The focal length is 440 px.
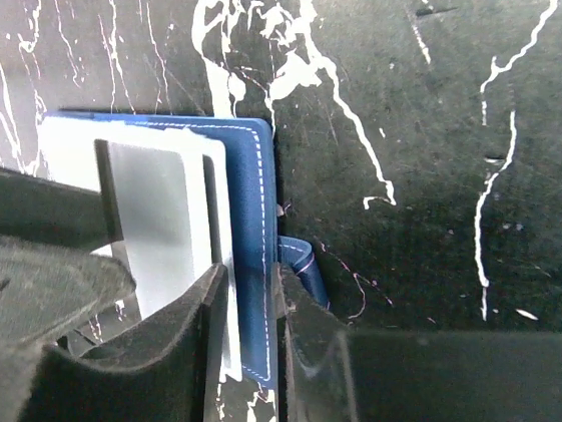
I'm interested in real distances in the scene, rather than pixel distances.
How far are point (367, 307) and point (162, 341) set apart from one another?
7.9 centimetres

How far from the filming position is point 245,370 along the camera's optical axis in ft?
0.600

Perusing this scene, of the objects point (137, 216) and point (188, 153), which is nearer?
point (188, 153)

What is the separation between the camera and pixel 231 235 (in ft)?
0.508

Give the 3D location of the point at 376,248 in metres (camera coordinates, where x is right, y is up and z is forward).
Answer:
(0.028, -0.011, 0.131)

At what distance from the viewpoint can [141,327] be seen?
0.089 meters

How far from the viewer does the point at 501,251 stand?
0.354ft

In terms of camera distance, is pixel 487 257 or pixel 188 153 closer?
pixel 487 257

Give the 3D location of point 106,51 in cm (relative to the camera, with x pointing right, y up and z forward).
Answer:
(-7.5, 6.8, 18.4)

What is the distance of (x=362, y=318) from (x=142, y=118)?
11.6 centimetres

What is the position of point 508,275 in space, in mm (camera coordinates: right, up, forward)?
(57, -16, 109)

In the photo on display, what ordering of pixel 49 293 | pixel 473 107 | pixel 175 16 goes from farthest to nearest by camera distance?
pixel 175 16, pixel 49 293, pixel 473 107

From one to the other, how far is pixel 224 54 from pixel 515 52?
86mm

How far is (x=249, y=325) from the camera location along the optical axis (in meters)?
0.167

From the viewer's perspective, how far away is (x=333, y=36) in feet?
0.386

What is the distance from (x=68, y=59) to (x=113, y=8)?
4.9cm

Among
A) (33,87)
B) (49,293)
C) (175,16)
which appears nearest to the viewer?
(49,293)

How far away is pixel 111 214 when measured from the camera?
181mm

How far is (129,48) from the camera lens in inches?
6.85

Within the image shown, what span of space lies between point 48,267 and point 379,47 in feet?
0.358

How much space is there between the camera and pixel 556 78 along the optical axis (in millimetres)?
90

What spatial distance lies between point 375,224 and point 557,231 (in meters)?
0.046

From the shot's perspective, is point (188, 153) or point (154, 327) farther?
point (188, 153)
